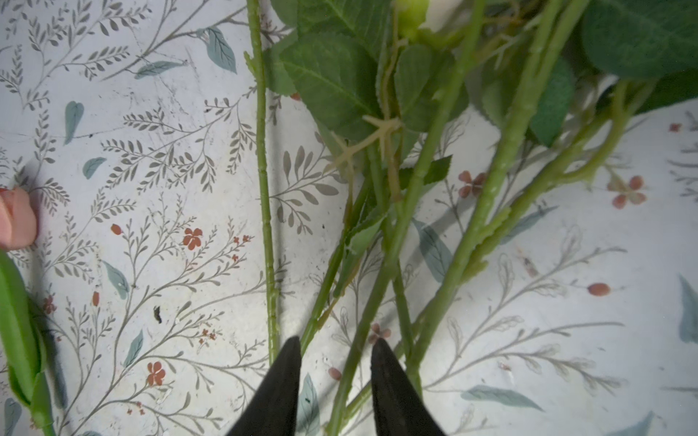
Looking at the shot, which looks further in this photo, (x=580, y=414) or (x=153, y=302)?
(x=153, y=302)

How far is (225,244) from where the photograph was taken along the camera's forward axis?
0.502 feet

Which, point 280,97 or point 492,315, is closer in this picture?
point 492,315

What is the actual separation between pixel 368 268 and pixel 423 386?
2.45 inches

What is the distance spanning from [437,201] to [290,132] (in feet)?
0.295

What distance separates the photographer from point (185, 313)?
159 millimetres

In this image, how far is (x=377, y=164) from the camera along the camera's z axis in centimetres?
10.1

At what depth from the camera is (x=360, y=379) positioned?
13.3cm

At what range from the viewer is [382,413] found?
8.5 cm

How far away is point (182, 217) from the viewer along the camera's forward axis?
160mm

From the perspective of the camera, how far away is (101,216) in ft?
0.577

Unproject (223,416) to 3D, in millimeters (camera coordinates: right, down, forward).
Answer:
(-70, 119, 152)

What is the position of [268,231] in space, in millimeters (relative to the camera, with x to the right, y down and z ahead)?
(-40, 11, 144)

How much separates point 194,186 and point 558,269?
20.4 centimetres

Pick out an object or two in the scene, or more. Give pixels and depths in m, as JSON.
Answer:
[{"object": "desk", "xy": [151, 189], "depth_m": 0.166}]

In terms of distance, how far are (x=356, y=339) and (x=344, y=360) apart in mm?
18

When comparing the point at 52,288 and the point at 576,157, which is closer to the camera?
the point at 576,157

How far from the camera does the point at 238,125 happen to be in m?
0.152
